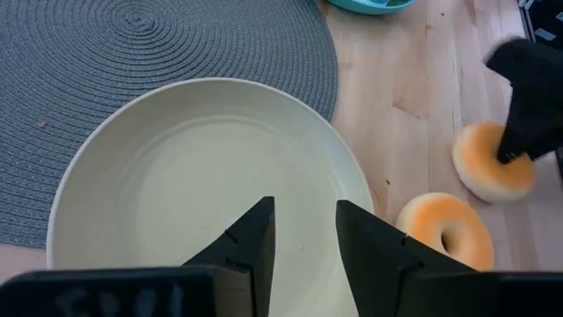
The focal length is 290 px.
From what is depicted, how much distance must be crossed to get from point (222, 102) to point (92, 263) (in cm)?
13.2

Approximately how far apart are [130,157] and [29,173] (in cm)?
6.1

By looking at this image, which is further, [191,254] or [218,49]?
[218,49]

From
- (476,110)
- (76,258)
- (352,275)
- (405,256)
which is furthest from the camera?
(476,110)

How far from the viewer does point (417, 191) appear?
0.265 meters

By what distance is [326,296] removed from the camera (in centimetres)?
20.4

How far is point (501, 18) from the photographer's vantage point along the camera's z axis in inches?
17.49

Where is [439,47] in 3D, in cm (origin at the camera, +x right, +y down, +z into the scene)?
(20.0, -14.7, 36.3)

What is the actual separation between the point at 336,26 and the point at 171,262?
0.941 feet

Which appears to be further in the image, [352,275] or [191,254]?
[191,254]

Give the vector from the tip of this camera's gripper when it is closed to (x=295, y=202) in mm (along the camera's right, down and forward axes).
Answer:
(-1, 13, 115)

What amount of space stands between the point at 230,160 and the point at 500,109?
346mm

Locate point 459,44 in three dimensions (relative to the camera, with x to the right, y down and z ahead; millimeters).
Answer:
(237, -157, 380)

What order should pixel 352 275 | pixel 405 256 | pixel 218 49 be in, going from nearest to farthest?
pixel 405 256 < pixel 352 275 < pixel 218 49

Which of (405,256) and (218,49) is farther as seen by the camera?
(218,49)

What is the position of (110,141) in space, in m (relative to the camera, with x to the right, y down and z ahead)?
(-0.107, -0.012, 0.175)

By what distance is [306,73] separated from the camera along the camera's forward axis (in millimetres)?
278

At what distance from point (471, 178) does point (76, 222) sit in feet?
1.062

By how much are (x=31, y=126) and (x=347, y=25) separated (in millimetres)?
308

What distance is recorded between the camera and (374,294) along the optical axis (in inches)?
3.04

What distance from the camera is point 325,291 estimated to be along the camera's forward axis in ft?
0.672

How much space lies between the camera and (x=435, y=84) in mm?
331

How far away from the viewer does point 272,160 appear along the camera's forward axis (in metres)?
0.231

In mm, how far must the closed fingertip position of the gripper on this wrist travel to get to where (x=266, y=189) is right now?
114

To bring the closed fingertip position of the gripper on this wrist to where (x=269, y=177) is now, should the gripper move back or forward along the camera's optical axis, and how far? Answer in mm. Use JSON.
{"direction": "forward", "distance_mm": 116}

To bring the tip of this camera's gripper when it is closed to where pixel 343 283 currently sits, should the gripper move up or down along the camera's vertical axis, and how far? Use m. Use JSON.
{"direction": "down", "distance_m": 0.071}

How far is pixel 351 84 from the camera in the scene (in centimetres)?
29.1
